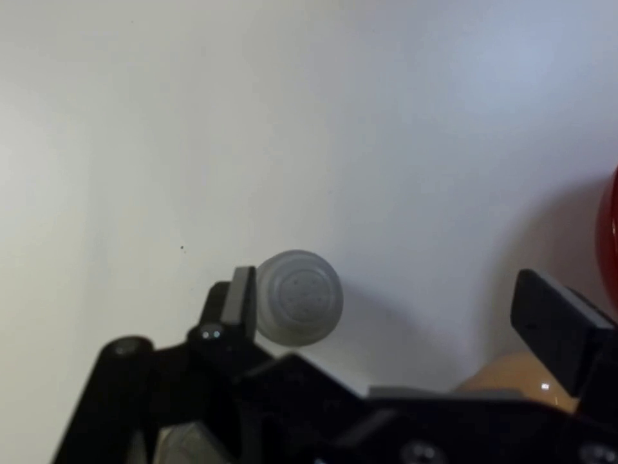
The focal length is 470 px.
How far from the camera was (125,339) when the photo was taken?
0.11 metres

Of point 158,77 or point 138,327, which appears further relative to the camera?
point 158,77

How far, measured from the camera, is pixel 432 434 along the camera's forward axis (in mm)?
85

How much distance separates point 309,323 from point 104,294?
12.3 cm

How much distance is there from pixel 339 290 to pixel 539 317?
76mm

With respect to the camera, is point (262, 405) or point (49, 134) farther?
point (49, 134)

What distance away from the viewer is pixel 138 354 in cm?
10.4

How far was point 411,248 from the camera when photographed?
26.0 cm

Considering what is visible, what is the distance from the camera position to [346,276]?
0.838ft

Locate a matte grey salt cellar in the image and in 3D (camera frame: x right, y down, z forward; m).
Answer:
(299, 298), at (-0.004, 0.026, 0.185)

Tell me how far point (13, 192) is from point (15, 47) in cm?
8.4

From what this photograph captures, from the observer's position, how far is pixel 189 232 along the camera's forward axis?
253 millimetres

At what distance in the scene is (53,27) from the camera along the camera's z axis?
0.27 meters

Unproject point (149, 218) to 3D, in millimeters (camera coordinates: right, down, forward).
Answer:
(-86, -7, 252)

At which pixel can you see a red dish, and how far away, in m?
(613, 238), 0.208 m

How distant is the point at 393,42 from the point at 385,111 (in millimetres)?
43

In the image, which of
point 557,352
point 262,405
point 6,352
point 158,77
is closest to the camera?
point 262,405

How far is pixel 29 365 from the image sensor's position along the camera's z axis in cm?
23.7

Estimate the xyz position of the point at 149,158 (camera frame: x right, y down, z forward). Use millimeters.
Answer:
(-88, -41, 258)
